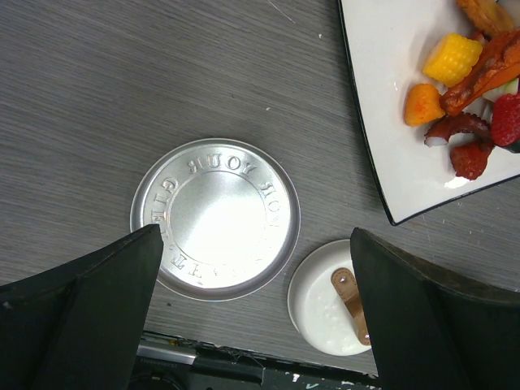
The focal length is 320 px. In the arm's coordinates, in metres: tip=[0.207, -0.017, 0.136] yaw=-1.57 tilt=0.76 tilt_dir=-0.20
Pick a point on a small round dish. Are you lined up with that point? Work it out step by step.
Small round dish: pixel (221, 199)
Where the gripper would land if lowered vertically: (230, 195)
Offset right in the picture: about -0.008 m
Offset up in the picture: about -0.003 m
Picture right, in the arm's axes = (cos(yaw), sin(yaw)) = (cos(-1.57), sin(-1.57)) = (0.001, -1.000)
Picture up, in the arm's axes = (-sin(yaw), cos(yaw)) = (1.000, 0.001)
Move = offset right * picture right + offset up * picture up = -0.008 * (0.001, -1.000) + (-0.003) * (1.000, 0.001) = (-0.003, 0.008) m
Target = tip + move = (0.207, -0.017) + (-0.003, 0.008) = (0.204, -0.009) m
Length of the move = sqrt((-0.003)^2 + 0.008^2) = 0.009 m
Lined up (within 0.02 m)? 0.009 < 0.02, so yes
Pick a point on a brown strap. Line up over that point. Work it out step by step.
Brown strap: pixel (344, 280)
Where the gripper would land if lowered vertically: (230, 195)
Offset right in the picture: about 0.095 m
Offset up in the picture: about -0.072 m
Picture right, in the arm's axes = (cos(yaw), sin(yaw)) = (cos(-1.57), sin(-1.57)) = (0.001, -1.000)
Picture up, in the arm's axes = (-sin(yaw), cos(yaw)) = (1.000, 0.001)
Move = offset right * picture right + offset up * picture up = 0.095 * (0.001, -1.000) + (-0.072) * (1.000, 0.001) = (-0.072, -0.095) m
Target = tip + move = (0.207, -0.017) + (-0.072, -0.095) = (0.135, -0.112) m
Length of the move = sqrt((-0.072)^2 + (-0.095)^2) = 0.119 m
Lined up to begin with (within 0.02 m)? 0.119 >= 0.02, so no
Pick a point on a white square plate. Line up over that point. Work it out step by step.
White square plate: pixel (391, 34)
Where the gripper would land if lowered vertically: (230, 195)
Offset right in the picture: about 0.129 m
Offset up in the picture: about 0.133 m
Picture right, in the arm's axes = (cos(yaw), sin(yaw)) = (cos(-1.57), sin(-1.57)) = (0.001, -1.000)
Picture up, in the arm's axes = (-sin(yaw), cos(yaw)) = (1.000, 0.001)
Move = offset right * picture right + offset up * picture up = 0.129 * (0.001, -1.000) + 0.133 * (1.000, 0.001) = (0.133, -0.129) m
Target = tip + move = (0.207, -0.017) + (0.133, -0.129) = (0.340, -0.146) m
Length of the move = sqrt(0.133^2 + (-0.129)^2) = 0.185 m
Lined up to begin with (within 0.02 m)? 0.185 >= 0.02, so no
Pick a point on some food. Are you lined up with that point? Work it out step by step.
Food: pixel (423, 109)
Where the gripper would land if lowered vertically: (230, 195)
Offset right in the picture: about 0.154 m
Offset up in the picture: about 0.073 m
Picture right, in the arm's axes = (cos(yaw), sin(yaw)) = (cos(-1.57), sin(-1.57)) = (0.001, -1.000)
Picture up, in the arm's axes = (-sin(yaw), cos(yaw)) = (1.000, 0.001)
Move = offset right * picture right + offset up * picture up = 0.154 * (0.001, -1.000) + 0.073 * (1.000, 0.001) = (0.073, -0.154) m
Target = tip + move = (0.207, -0.017) + (0.073, -0.154) = (0.280, -0.171) m
Length of the move = sqrt(0.073^2 + (-0.154)^2) = 0.170 m
Lined up (within 0.02 m)? 0.170 >= 0.02, so no
